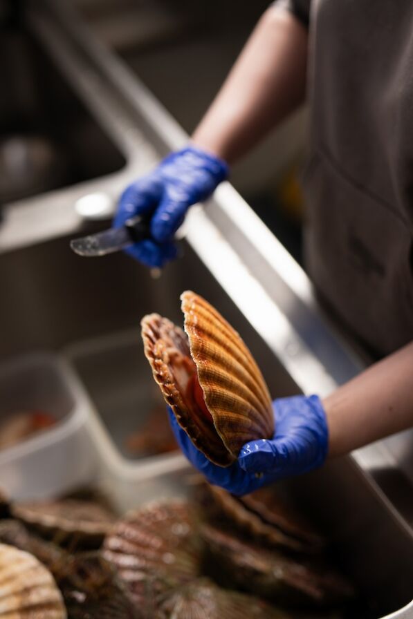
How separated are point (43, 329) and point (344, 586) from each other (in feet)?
2.25

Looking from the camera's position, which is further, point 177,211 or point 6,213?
point 6,213

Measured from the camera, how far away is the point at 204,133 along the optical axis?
0.99 metres

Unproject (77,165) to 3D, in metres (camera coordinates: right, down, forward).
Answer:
(-0.31, -0.35, 1.62)

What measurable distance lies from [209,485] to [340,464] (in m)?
0.18

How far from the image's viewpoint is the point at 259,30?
0.99 m

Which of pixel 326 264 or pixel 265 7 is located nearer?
pixel 326 264

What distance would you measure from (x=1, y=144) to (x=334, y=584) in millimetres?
1282

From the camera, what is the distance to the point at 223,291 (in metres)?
0.97

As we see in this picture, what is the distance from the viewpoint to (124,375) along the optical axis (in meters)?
1.26

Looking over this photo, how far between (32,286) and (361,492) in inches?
26.0

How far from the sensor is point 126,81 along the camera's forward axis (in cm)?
143

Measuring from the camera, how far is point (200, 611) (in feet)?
2.31

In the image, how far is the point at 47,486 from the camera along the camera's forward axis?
38.2 inches

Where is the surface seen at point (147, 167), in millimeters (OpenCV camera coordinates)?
(-108, -257, 1219)

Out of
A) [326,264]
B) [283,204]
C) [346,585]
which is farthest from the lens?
[283,204]

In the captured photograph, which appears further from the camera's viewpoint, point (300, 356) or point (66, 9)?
point (66, 9)

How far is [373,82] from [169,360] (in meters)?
0.41

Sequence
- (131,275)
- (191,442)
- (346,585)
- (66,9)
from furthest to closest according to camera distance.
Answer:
(66,9)
(131,275)
(346,585)
(191,442)

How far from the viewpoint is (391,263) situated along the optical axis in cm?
82

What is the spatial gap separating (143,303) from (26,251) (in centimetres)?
24

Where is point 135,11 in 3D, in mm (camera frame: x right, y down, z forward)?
(-200, -846, 1908)

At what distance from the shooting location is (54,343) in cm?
123
